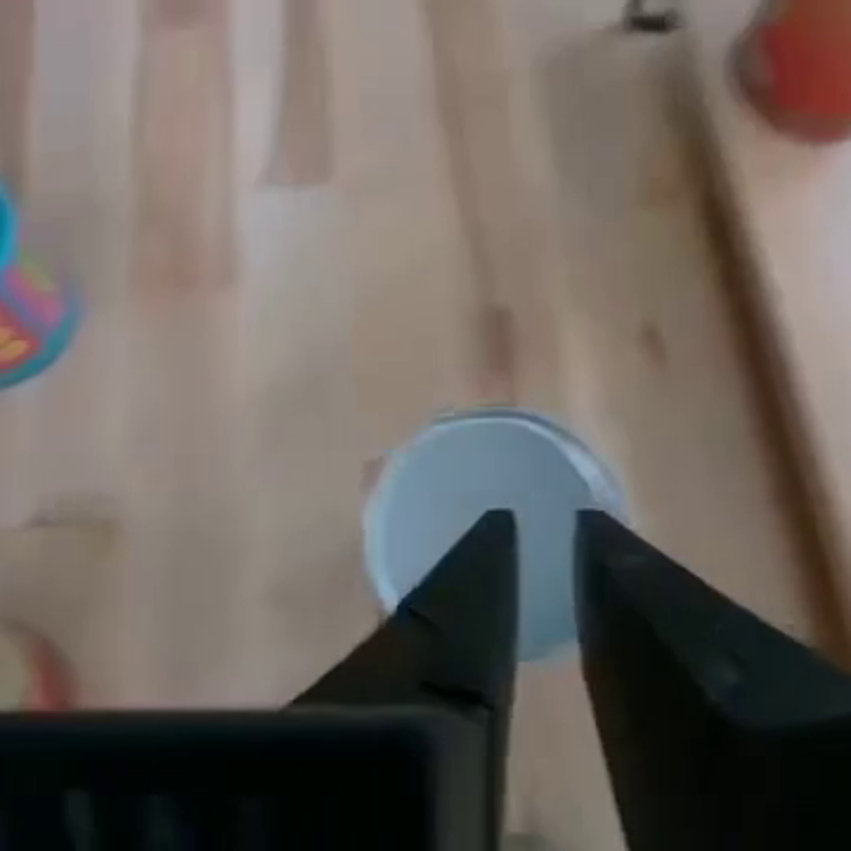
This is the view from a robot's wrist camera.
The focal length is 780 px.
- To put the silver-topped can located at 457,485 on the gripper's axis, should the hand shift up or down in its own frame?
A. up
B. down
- B. down
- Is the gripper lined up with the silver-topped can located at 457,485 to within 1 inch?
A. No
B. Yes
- A. No
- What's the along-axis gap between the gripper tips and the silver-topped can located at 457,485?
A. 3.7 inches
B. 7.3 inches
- A. 3.7 inches
